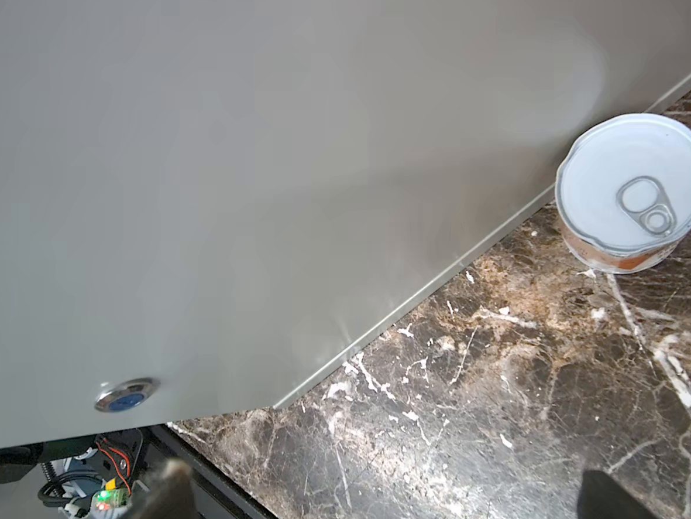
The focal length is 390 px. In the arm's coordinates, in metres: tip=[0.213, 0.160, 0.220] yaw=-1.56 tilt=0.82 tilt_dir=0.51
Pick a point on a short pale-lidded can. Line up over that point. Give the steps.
Short pale-lidded can: at (637, 172)
Going straight down, the gripper lands at: (517, 412)
Offset right in the picture ≈ 0.083 m
Offset up in the picture ≈ 0.126 m
Picture right, in the arm's axes = (cos(yaw), sin(yaw)) = (cos(-1.56), sin(-1.56)) = (0.011, -1.000)
Picture up, in the arm's axes = (-sin(yaw), cos(yaw)) = (1.000, 0.011)
Move = offset right · picture right + offset up · picture up = 0.083 · (0.011, -1.000) + 0.126 · (1.000, 0.011) = (0.127, -0.082) m
Goal = tip + move = (0.213, 0.160) + (0.127, -0.082) = (0.340, 0.078) m
Length of the move = √(0.127² + (-0.082)²) = 0.151 m
Lined up before moving (within 0.02 m)? 0.151 ≥ 0.02, so no
